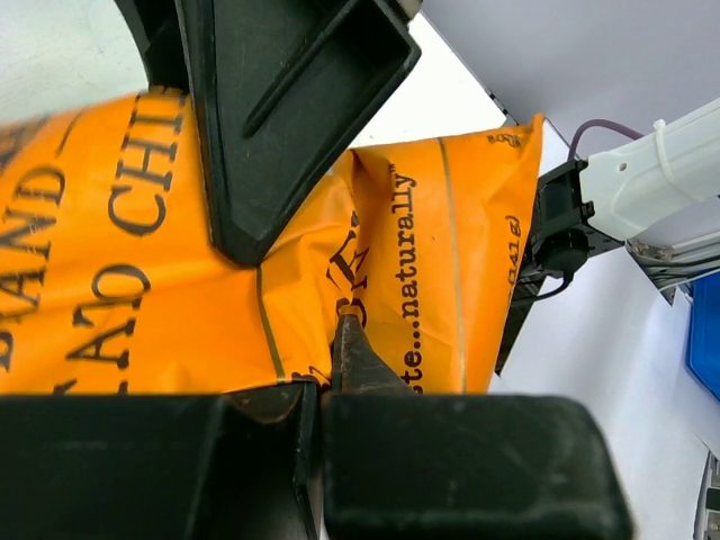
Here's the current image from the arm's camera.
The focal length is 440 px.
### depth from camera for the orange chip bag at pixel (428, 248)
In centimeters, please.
Its depth is about 15.0 cm.

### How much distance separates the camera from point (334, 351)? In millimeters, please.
Close to 107 mm.

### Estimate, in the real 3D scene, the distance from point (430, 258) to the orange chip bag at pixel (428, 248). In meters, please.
~0.004 m

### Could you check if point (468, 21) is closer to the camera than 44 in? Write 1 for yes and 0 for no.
1

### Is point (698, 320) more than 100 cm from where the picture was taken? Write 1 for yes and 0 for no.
0

